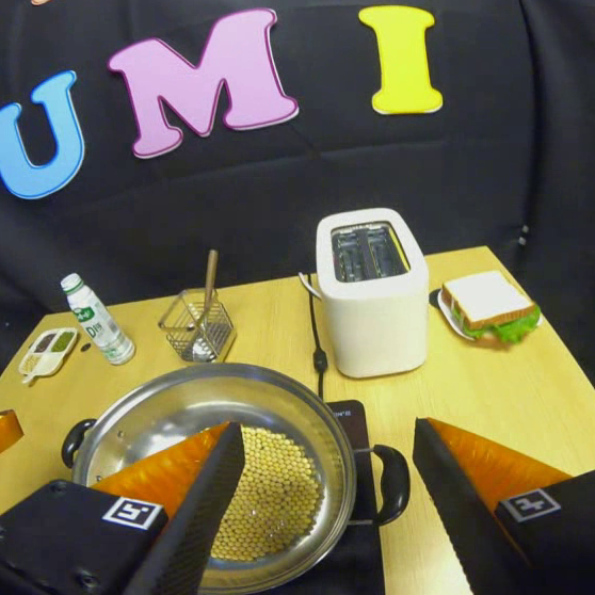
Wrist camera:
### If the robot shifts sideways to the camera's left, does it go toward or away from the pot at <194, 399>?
toward

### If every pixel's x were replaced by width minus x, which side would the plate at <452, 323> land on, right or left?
left

